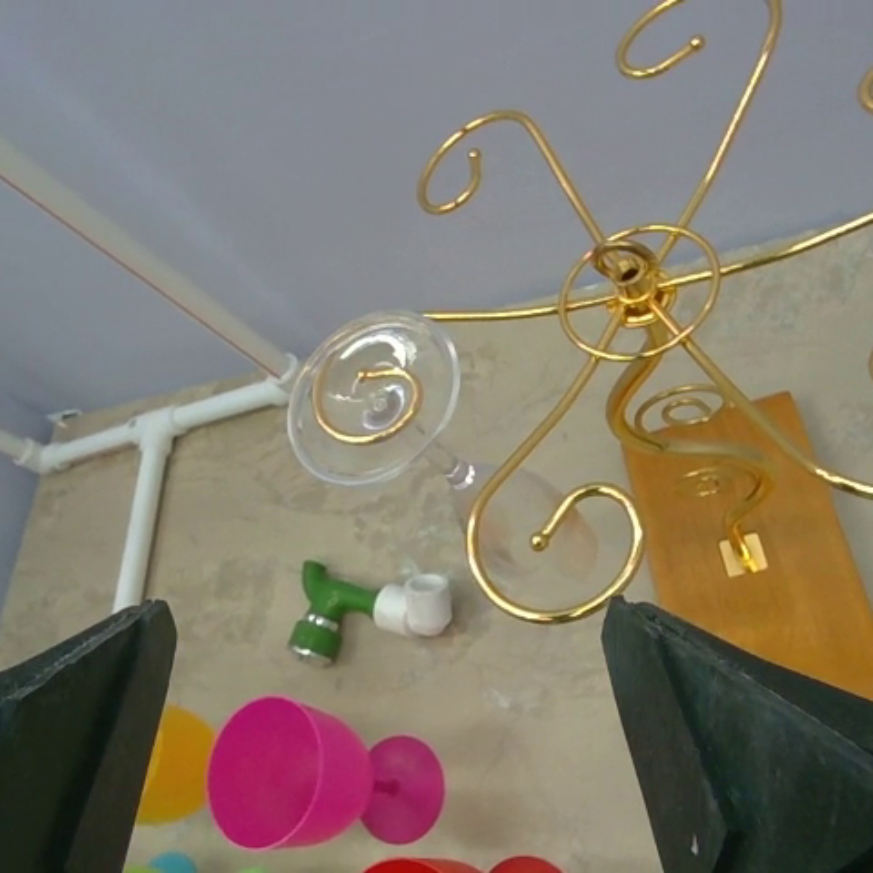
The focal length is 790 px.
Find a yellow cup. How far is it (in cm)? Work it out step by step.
Pixel: (184, 737)
Opposite edges: (168, 820), (193, 714)
Apparent span = sqrt((193 - 168)^2 + (820 - 714)^2) = 109 px
True span: about 6.9 cm
Distance = focal length * true span / apparent span = 790 * 6.9 / 109 = 50.0 cm
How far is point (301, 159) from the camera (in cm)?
60.0
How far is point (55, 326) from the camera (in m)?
0.834
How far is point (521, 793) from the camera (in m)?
0.540
